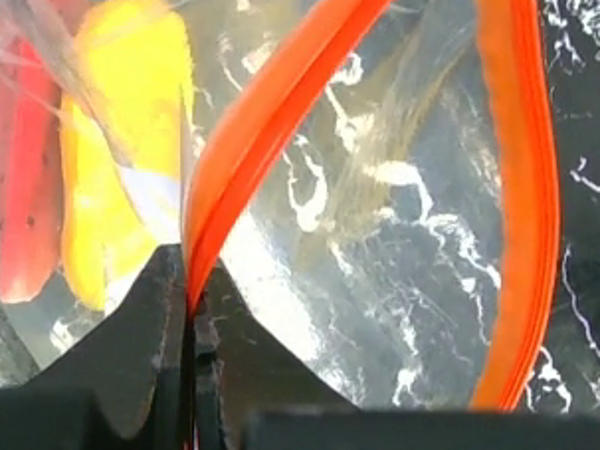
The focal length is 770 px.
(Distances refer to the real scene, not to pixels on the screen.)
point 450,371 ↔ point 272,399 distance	35.6 cm
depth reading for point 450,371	42.4 cm
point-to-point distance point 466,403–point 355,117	16.1 cm
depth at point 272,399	8.2 cm
